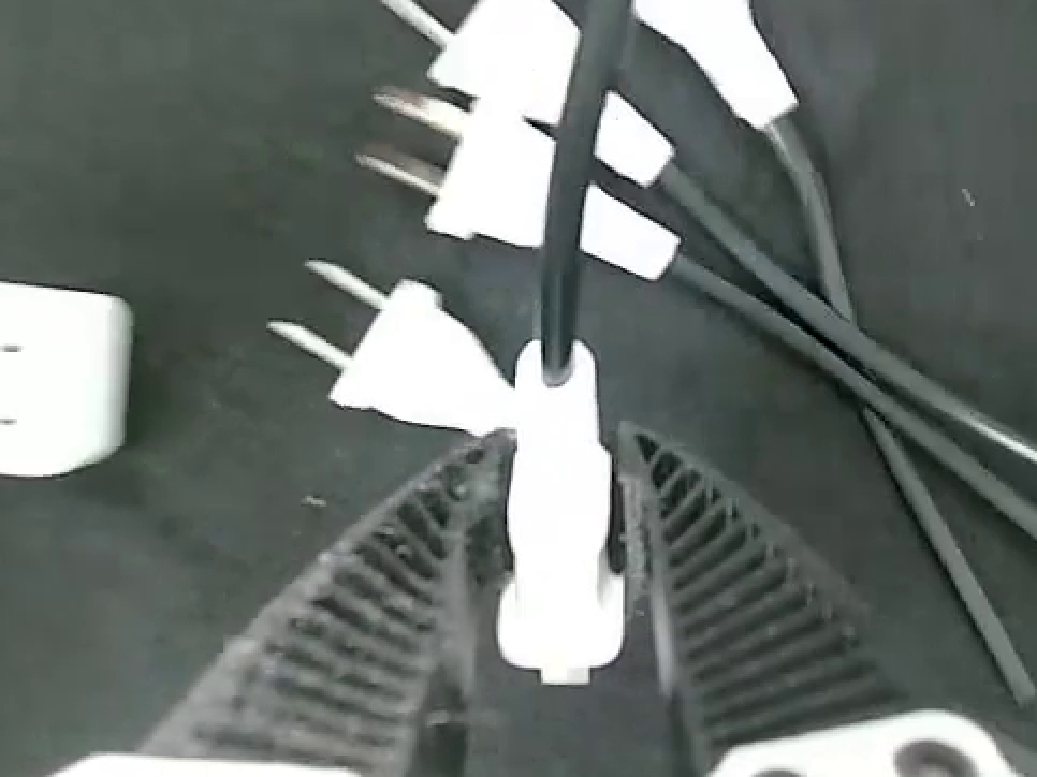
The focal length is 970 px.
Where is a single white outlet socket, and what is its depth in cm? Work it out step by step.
Position in the image: (24, 376)
Edges: (27, 477), (42, 287)
Size in the image = √((42 − 27)² + (477 − 287)²) = 191 px
Physical size ≈ 3.2 cm
Depth = focal length × physical size ÷ size in the image = 970 × 3.2 ÷ 191 = 16.3 cm
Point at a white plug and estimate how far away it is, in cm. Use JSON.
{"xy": [554, 548], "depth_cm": 12.0}
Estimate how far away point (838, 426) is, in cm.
18.6
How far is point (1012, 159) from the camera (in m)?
0.181
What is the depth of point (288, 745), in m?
0.081
